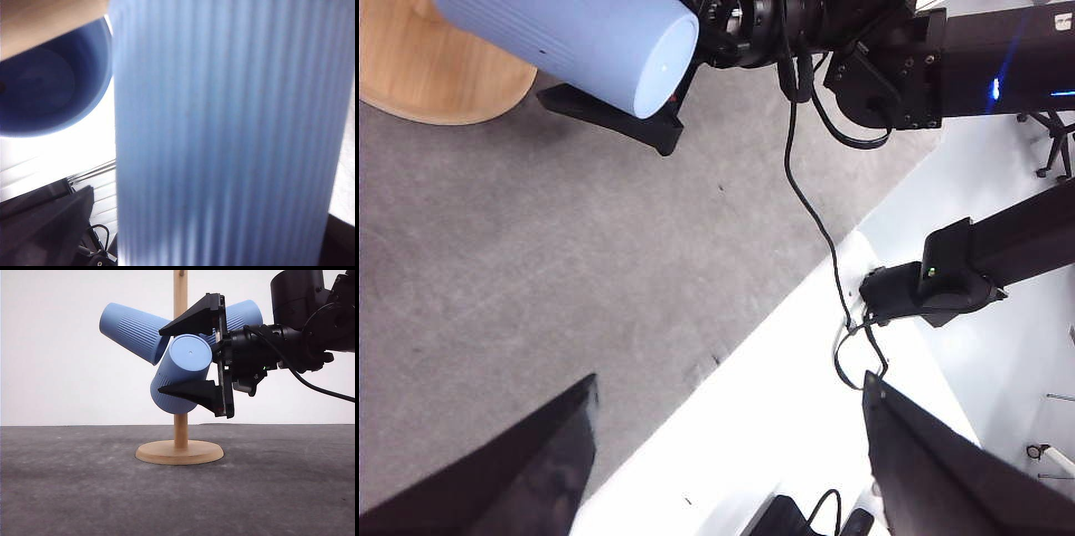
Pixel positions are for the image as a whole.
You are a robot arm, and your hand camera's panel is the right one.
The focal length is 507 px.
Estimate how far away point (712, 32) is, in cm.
29.4
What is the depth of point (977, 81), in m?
0.305
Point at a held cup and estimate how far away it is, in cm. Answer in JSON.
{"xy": [573, 46], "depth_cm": 23.8}
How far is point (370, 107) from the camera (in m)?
0.313
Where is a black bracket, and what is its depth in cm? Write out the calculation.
Position in the image: (940, 280)
Edge pixels: (955, 222), (990, 302)
Size in pixels = sqrt((990 - 955)^2 + (302 - 222)^2) = 87 px
Physical size ≈ 8.6 cm
Depth = focal length * physical size / size in pixels = 507 * 8.6 / 87 = 50.1 cm
